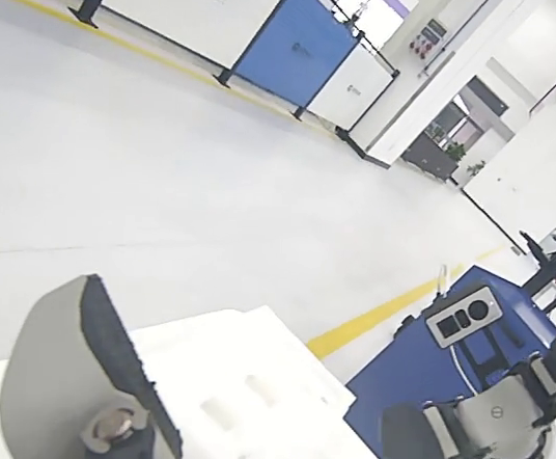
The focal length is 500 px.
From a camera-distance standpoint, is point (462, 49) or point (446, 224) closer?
point (462, 49)

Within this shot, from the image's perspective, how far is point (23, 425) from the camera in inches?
3.53

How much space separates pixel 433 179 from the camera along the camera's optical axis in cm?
673.1

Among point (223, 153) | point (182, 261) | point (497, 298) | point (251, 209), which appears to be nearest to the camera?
point (497, 298)

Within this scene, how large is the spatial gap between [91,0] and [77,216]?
6.866ft

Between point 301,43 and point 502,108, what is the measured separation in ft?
11.808

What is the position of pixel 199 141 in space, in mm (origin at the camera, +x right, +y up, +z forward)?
(-440, 498, 3106)

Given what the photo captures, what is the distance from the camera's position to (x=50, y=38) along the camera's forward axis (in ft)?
9.466

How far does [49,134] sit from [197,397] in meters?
1.860

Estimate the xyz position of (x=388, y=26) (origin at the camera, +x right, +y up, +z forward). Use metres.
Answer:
(1.290, 2.368, 5.981)

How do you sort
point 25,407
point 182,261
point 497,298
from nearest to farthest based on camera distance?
point 25,407 → point 497,298 → point 182,261

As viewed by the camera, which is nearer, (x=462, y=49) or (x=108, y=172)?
(x=108, y=172)

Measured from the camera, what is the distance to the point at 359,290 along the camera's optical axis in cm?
291.9

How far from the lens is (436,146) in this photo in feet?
21.559

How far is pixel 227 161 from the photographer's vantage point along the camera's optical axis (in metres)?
3.148

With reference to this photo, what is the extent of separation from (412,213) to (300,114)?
59.86 inches

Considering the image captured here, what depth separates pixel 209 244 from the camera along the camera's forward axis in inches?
88.34

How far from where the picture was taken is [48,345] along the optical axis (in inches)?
3.84

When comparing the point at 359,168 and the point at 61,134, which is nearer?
the point at 61,134

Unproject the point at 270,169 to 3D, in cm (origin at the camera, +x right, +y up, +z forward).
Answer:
(-4.4, 39.9, 353.5)

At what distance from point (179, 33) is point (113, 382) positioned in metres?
4.122

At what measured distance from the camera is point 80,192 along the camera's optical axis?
1.958 meters

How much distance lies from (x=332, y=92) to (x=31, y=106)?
10.856 feet
